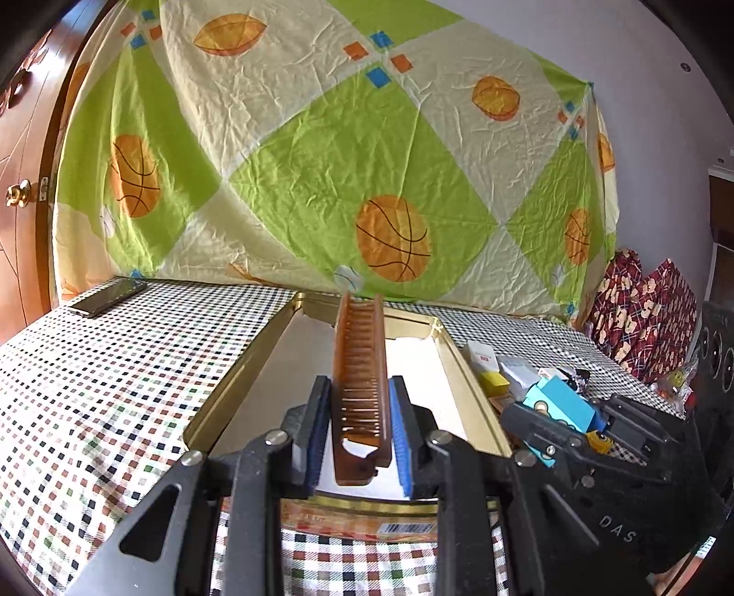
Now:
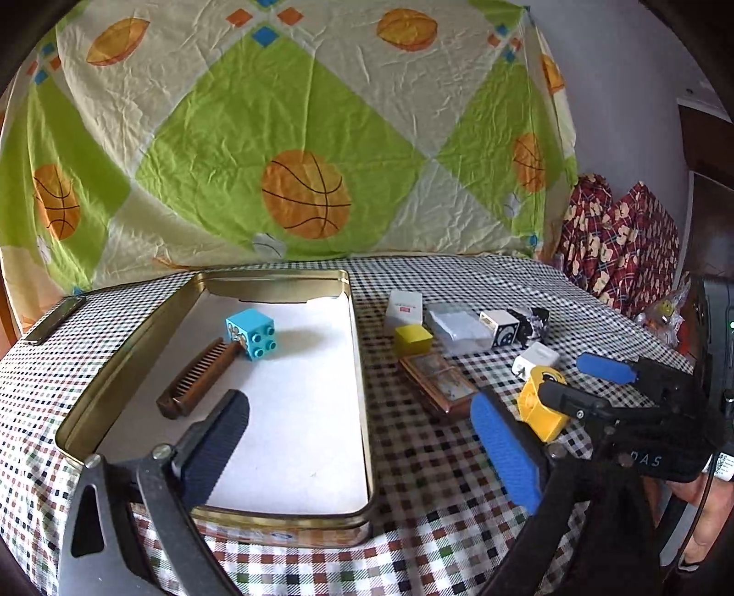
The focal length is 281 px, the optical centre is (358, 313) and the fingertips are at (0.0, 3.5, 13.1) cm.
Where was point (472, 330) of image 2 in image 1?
[535, 382]
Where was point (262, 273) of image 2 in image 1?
[358, 304]
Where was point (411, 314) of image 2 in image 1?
[489, 363]
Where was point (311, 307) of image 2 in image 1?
[400, 345]
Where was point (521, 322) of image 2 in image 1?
[569, 379]
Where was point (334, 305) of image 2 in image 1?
[422, 346]
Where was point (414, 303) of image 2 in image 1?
[489, 354]
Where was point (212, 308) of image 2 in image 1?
[307, 329]
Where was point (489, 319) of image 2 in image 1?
[546, 374]
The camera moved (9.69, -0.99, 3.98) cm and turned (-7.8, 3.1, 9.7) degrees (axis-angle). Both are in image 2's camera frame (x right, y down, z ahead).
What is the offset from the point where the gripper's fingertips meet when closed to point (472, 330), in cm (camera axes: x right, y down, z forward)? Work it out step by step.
Same point in image 1: (535, 382)
Lens distortion: too large to triangulate
Depth: about 27.8 cm
Right of the camera: about 12.0 cm
Down from the camera: about 1.8 cm
Offset = (right, down, depth) - fingertips = (12.0, 1.8, 27.8) - (0.0, 3.5, 13.1) = (12.0, -1.7, 14.7) cm
Would the fingertips close on that exact spot? no
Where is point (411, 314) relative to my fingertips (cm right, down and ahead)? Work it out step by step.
Same point in image 1: (489, 363)
Lens distortion: too large to triangulate
Depth: about 29.8 cm
Right of the camera = (x - centre x) * depth / focal length = (411 - 358) * 29.8 / 281 = 5.6 cm
Down from the camera = (y - centre y) * depth / focal length = (314 - 313) * 29.8 / 281 = 0.1 cm
Offset = (right, down, depth) - fingertips = (5.6, 0.1, 29.8) - (0.0, 3.5, 13.1) = (5.6, -3.4, 16.7) cm
Would the fingertips close on that exact spot? no
